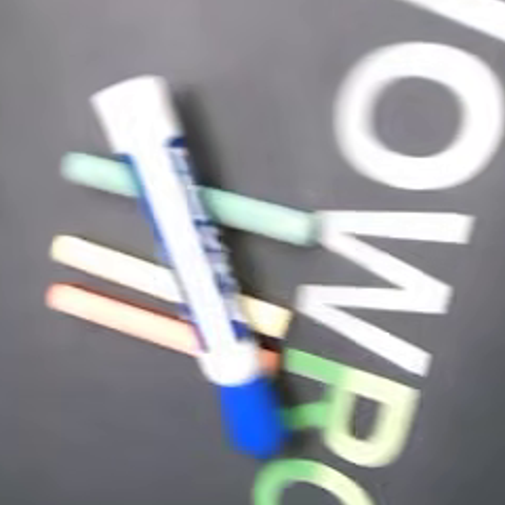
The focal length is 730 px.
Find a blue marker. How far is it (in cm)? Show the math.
Position in the image: (194, 261)
Edges: (124, 82), (273, 453)
Apparent size = √((273 - 124)² + (453 - 82)²) = 400 px
Actual size ≈ 11.9 cm
Distance from the camera = focal length × actual size / apparent size = 730 × 11.9 / 400 = 21.7 cm
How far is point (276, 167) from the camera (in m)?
0.218
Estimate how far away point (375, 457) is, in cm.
23.5
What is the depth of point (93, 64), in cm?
23.0
